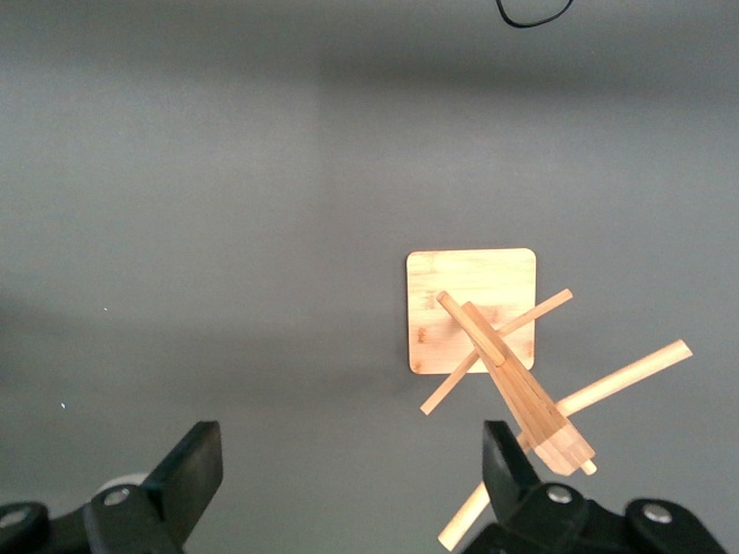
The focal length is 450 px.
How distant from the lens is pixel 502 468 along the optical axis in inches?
4.87

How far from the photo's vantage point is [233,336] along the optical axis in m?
0.597

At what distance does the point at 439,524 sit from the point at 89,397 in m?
0.521

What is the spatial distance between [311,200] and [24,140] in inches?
14.91

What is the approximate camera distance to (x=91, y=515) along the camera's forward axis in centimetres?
9.9

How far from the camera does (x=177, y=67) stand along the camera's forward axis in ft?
1.806

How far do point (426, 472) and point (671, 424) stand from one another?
0.335m

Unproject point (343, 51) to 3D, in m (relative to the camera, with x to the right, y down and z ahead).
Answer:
(-0.036, -0.277, 0.541)

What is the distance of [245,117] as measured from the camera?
55.6 cm

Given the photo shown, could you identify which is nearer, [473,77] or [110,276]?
[473,77]

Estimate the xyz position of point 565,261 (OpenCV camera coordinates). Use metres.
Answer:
(0.245, -0.022, 0.567)

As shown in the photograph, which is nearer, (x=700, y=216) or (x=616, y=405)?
(x=700, y=216)

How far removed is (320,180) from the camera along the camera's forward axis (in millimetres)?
564

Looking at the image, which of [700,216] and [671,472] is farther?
[671,472]

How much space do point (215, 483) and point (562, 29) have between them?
0.597 meters

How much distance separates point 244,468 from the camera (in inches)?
24.57

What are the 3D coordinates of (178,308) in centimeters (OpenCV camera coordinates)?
(-26.0, 4.0, 59.5)

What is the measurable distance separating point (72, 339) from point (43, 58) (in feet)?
1.194

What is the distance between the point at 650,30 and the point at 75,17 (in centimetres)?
69.7

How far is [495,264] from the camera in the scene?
0.559 metres

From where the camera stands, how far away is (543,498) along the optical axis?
10.4 cm
